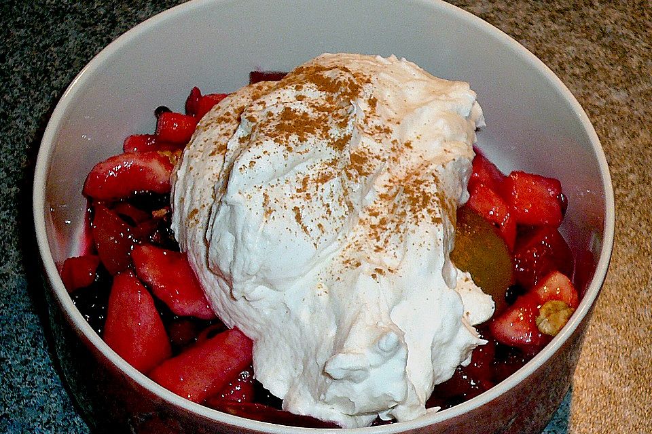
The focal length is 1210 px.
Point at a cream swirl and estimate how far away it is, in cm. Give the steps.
Position in the image: (337, 232)
Edge pixels: (313, 62), (365, 425)
Apparent size = √((365 − 313)² + (425 − 62)²) = 367 px
Physical size ≈ 9.0 cm
Distance = focal length × physical size ÷ apparent size = 1210 × 9.0 ÷ 367 = 29.7 cm
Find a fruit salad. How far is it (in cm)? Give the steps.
Position in the image: (220, 356)
Edge pixels: (61, 270), (570, 283)
Apparent size = √((570 − 61)² + (283 − 270)²) = 509 px
Physical size ≈ 13.2 cm
Distance = focal length × physical size ÷ apparent size = 1210 × 13.2 ÷ 509 = 31.4 cm
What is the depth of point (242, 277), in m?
0.292
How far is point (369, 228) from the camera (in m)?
0.300
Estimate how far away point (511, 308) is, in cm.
31.0
